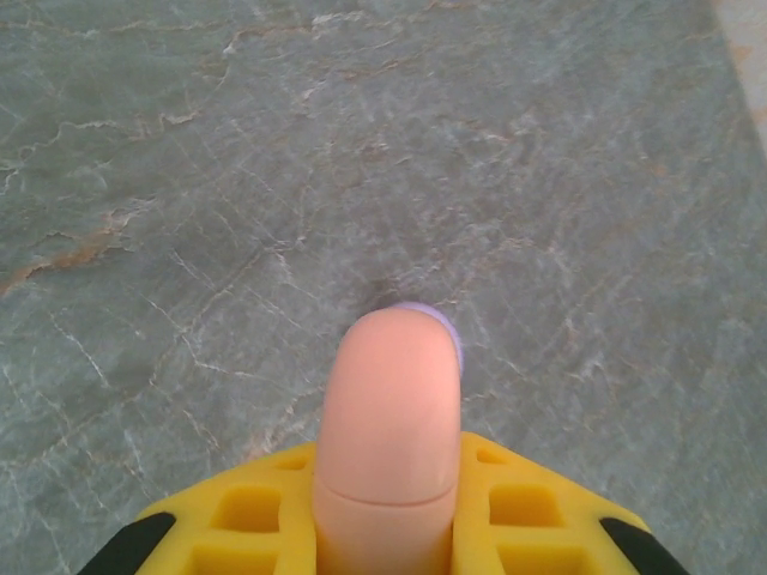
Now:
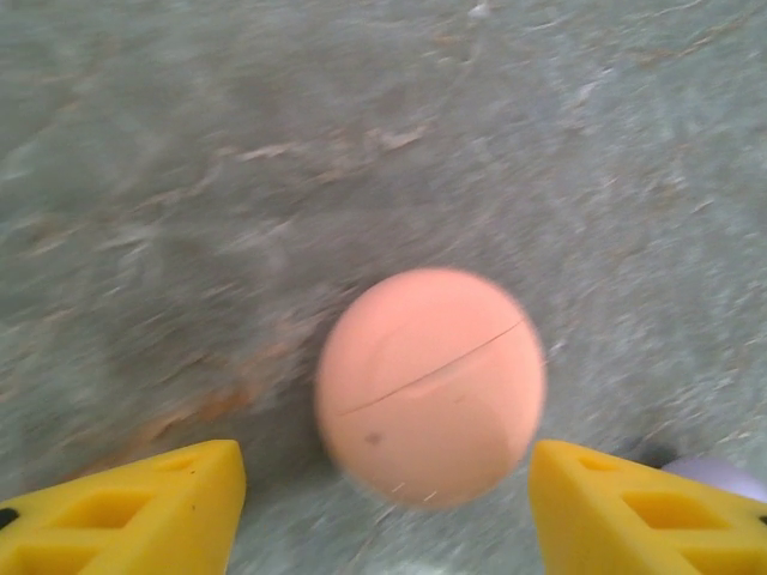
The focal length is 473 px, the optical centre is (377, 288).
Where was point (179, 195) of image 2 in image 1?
[38, 146]
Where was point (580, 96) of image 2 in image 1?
[304, 96]
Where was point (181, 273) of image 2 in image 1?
[42, 187]
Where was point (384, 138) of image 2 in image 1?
[168, 118]
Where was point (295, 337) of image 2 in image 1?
[117, 225]
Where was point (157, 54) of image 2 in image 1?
[21, 72]
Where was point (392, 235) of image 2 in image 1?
[178, 171]
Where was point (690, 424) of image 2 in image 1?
[410, 292]
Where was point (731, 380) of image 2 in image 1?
[439, 266]
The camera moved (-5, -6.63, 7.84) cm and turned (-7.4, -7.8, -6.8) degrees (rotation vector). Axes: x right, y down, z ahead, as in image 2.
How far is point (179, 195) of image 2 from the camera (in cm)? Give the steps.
Same point in image 1: (38, 146)
Lens distortion: small
With the camera's turn undone = (38, 146) rotated by (7.4, 7.8, 6.8) degrees = (134, 56)
Shift in y = 56 - 195 = -139 px
Pixels from centre = 56 - 288 = -232 px
Depth = (focal length × move down - pixels from centre × move ahead) / shift = (473 × (-6.63) - (-232) × 7.84) / (-139) = (-3135.99 - (-1818.88)) / (-139) = -1317.11 / (-139) = 9.5 cm
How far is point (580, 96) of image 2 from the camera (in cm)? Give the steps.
Same point in image 1: (304, 96)
Lens distortion: small
With the camera's turn undone = (304, 96) rotated by (7.4, 7.8, 6.8) degrees = (395, 19)
Shift in x = 395 - 580 = -185 px
Pixels from centre = 395 - 377 = 18 px
Depth = (focal length × move right - pixels from centre × move ahead) / shift = (473 × (-5) - 18 × 7.84) / (-185) = (-2365 - 141.12) / (-185) = -2506.12 / (-185) = 13.5 cm
